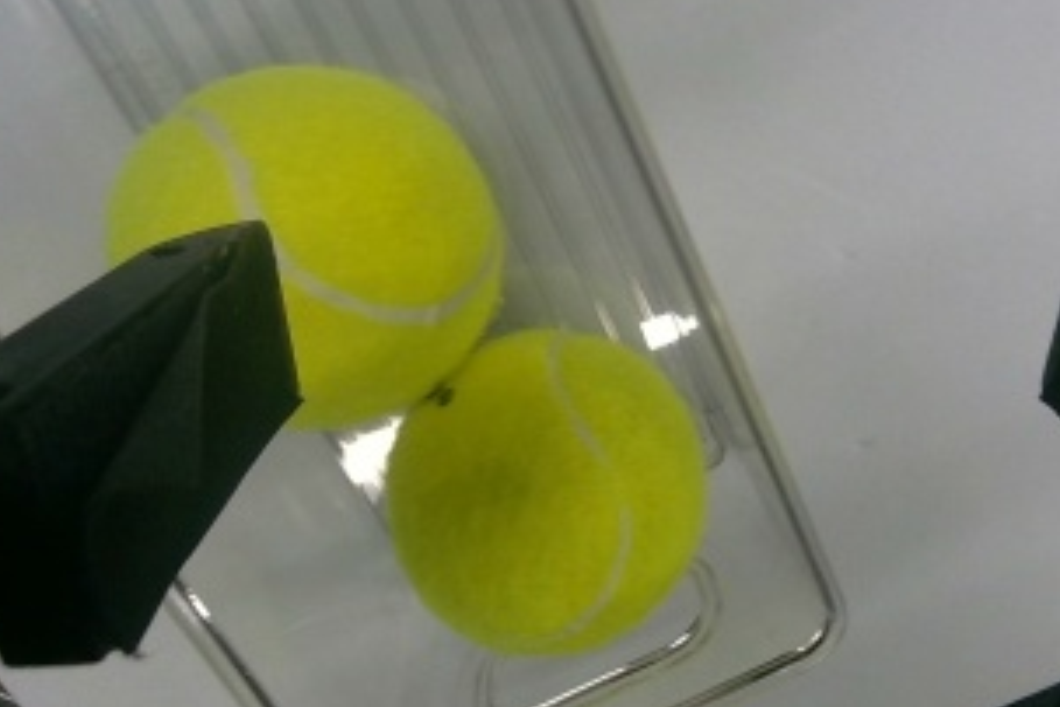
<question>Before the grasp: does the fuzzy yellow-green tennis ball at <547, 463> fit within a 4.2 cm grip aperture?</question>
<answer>no</answer>
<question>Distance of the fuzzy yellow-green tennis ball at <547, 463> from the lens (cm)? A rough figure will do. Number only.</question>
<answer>14</answer>
